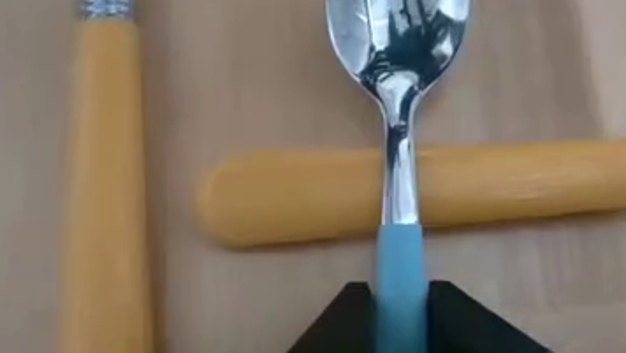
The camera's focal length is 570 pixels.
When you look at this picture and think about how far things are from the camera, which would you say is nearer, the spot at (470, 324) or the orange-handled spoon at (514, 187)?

The spot at (470, 324) is closer to the camera.

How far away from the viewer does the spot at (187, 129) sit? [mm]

The spot at (187, 129) sits about 127 mm away.

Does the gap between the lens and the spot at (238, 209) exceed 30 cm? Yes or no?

no

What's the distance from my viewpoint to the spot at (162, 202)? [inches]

Approximately 4.8 in.

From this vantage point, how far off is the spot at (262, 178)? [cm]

About 11.5 cm.

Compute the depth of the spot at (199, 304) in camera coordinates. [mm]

115 mm or so.

